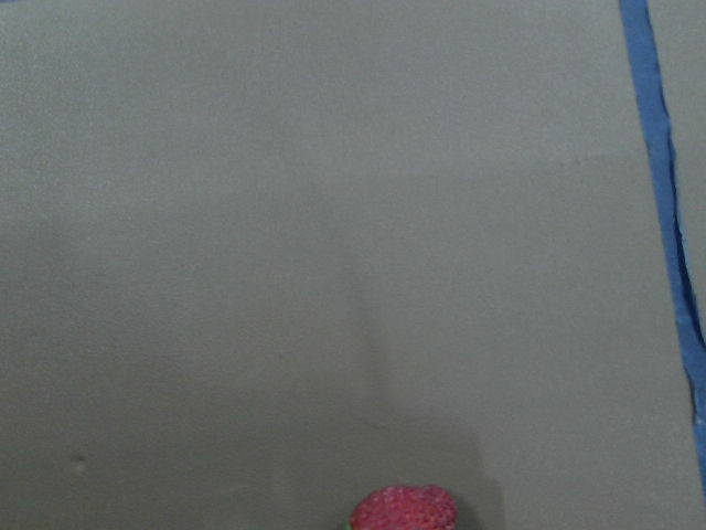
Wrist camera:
Q: How much distance separates the camera from the surface at 102,161 (mm)? Roughly is fine.
A: 170
Q: How much distance lies between the surface at 71,470 and the surface at 74,55, point to point (mm)? Roughly is fine.
A: 136
Q: From this vantage point, how far off is the surface at 9,507 (mm)? Roughly is fine.
A: 159
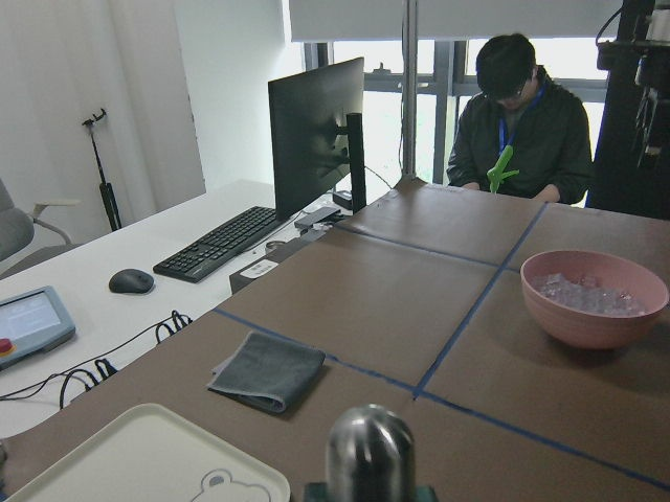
Q: How much distance separates the camera from the surface at 252,266 (mm)? Roughly is fine.
A: 1083
Q: How much distance lies between the surface at 95,44 and the surface at 76,476, point to point (mm)? Roughly is fine.
A: 2261
Q: From this vantage point, how far off is the surface at 76,476 (mm)? Roughly is fine.
A: 569
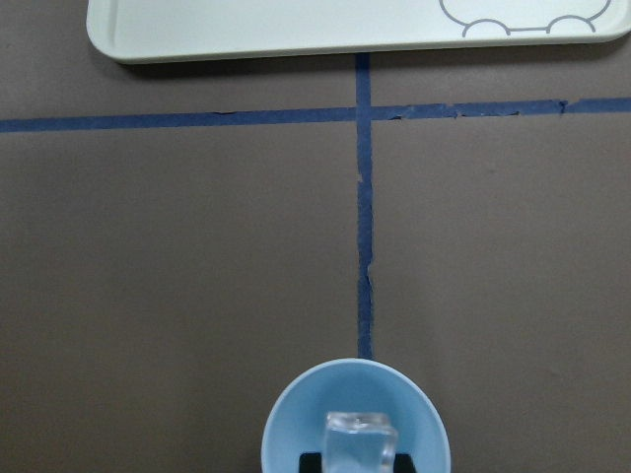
Q: How much distance separates the camera from the surface at 295,167 (mm)? Roughly is fine.
A: 300
Q: How much distance lies between the surface at 510,95 and the surface at 295,167, point to point (mm)? Roughly is fine.
A: 147
Q: From this vantage point, how far off is the surface at 12,181 (mm)? Roughly is fine.
A: 317
